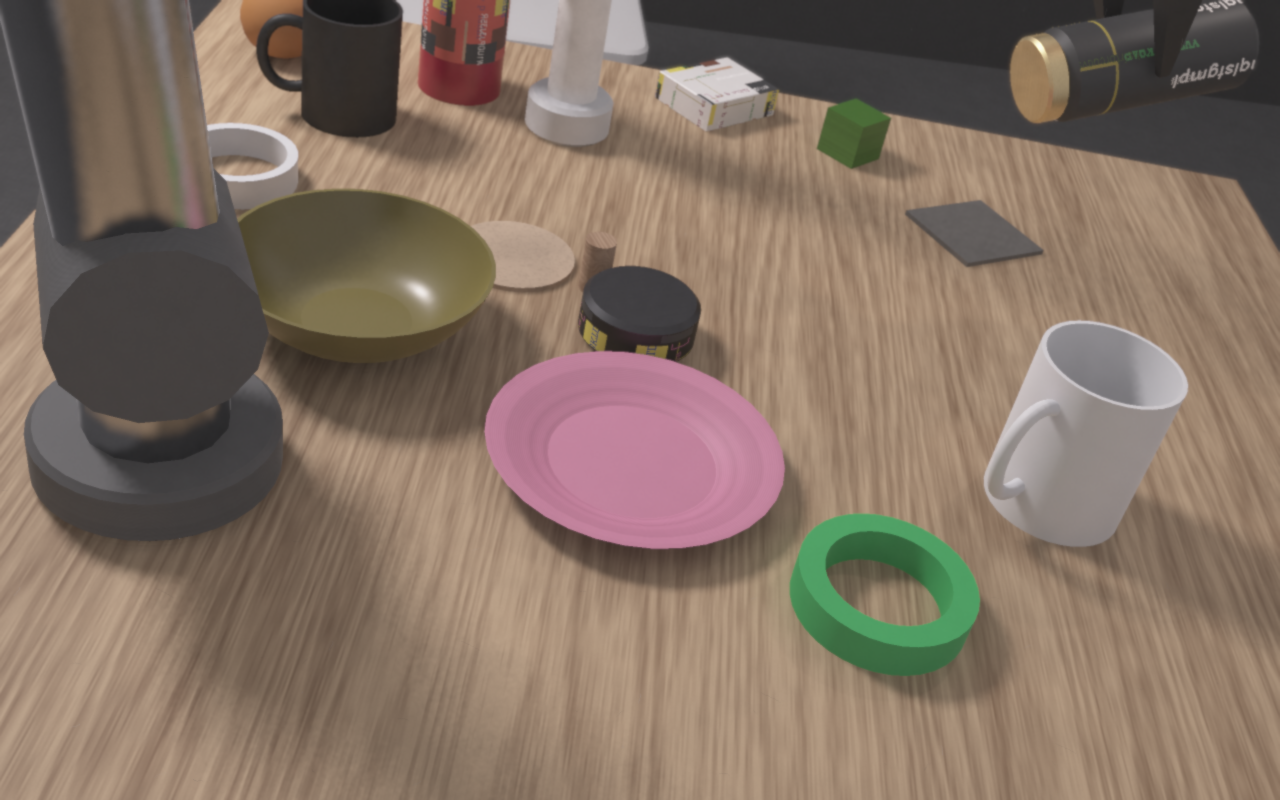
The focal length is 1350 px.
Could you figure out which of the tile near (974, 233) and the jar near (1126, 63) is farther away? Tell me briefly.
the tile
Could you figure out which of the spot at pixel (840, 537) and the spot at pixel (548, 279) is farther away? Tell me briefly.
the spot at pixel (548, 279)
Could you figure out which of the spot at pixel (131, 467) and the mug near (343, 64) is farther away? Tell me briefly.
the mug near (343, 64)
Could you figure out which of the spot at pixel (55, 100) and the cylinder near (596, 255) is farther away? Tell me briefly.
the cylinder near (596, 255)
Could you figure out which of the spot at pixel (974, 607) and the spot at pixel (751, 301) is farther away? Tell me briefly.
the spot at pixel (751, 301)
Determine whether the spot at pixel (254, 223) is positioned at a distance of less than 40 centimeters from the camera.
nope
